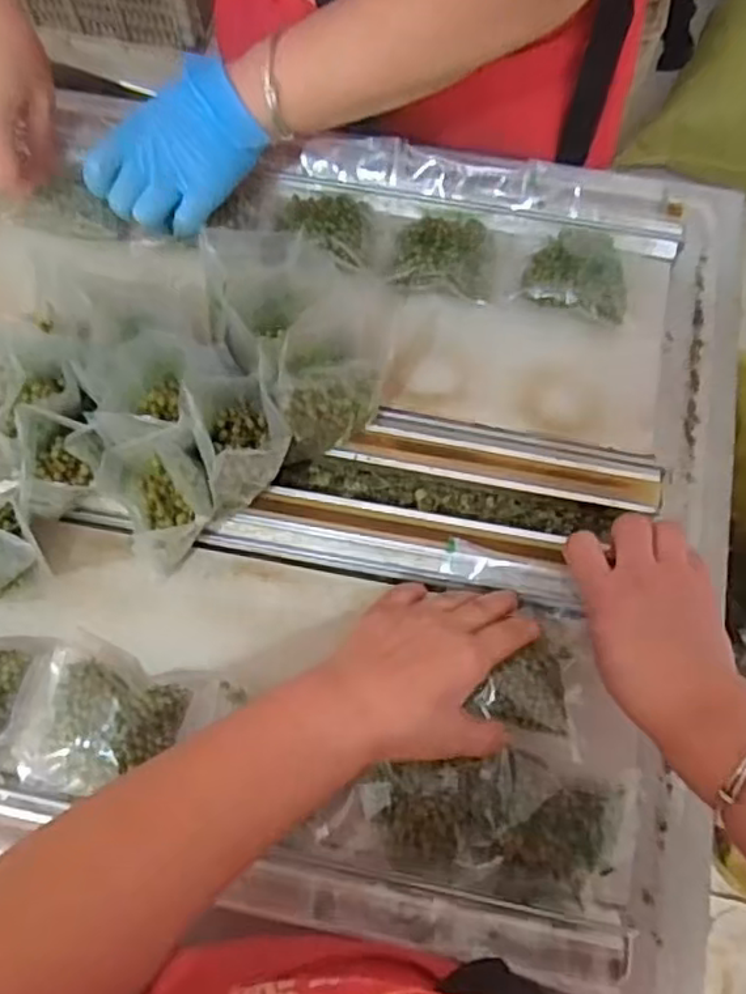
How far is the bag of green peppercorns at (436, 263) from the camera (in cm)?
58.8
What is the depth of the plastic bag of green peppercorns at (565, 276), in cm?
57.9
